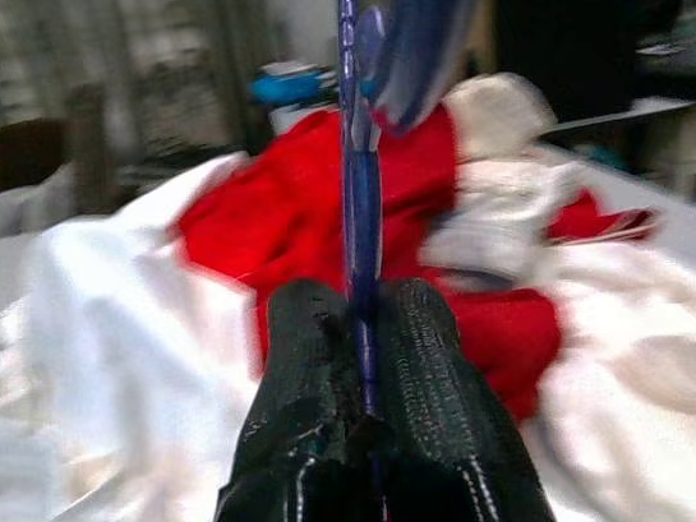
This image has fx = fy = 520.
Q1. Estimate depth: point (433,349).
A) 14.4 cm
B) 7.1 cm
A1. B)

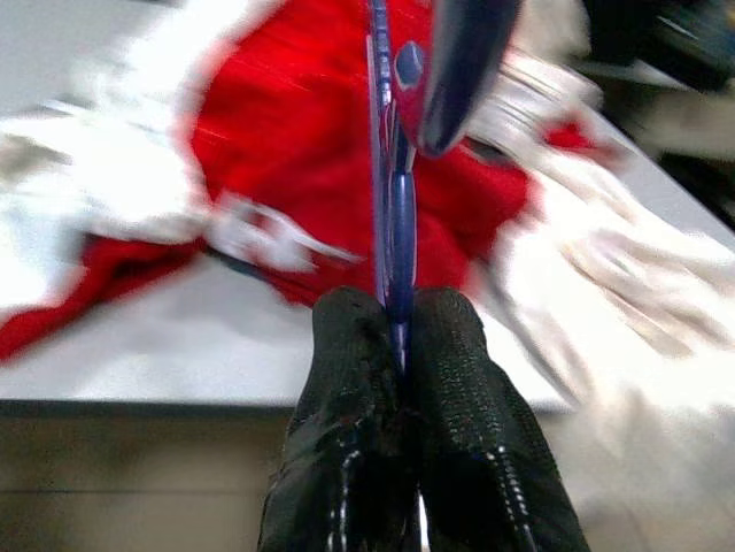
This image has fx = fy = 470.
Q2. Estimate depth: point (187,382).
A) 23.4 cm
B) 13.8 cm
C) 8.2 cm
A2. A)

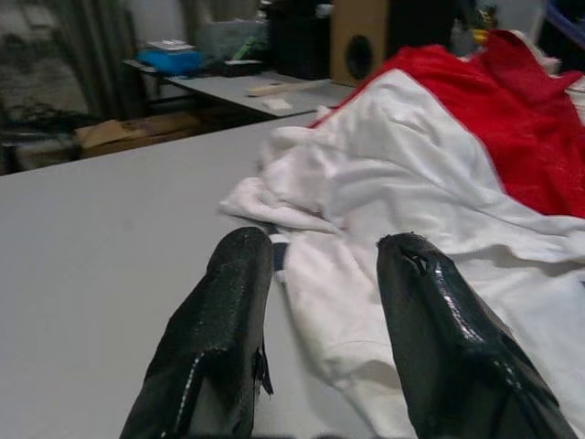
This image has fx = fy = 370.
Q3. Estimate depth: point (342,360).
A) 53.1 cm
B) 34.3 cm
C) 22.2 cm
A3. C)

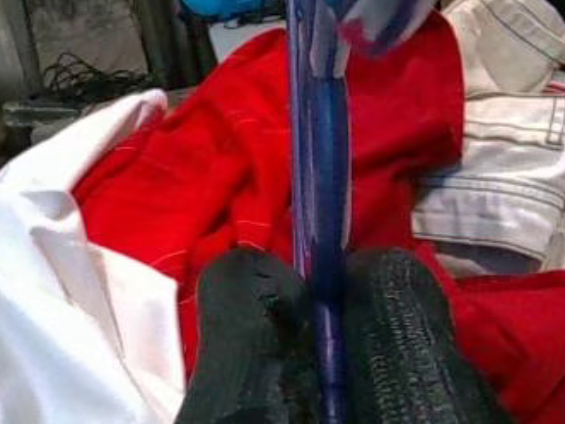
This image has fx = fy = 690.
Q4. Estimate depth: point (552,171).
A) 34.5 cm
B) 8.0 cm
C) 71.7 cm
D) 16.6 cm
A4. A)

